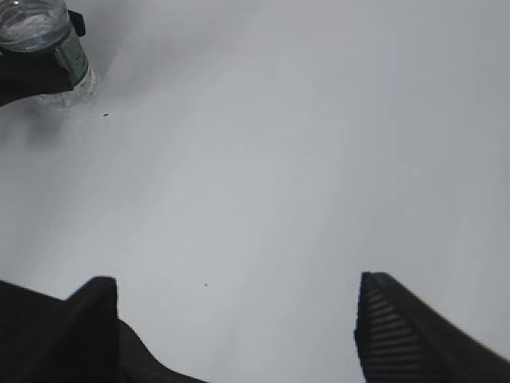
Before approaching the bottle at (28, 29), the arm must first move 148 millimeters left and 52 millimeters up.
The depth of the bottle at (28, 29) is 342 millimeters.
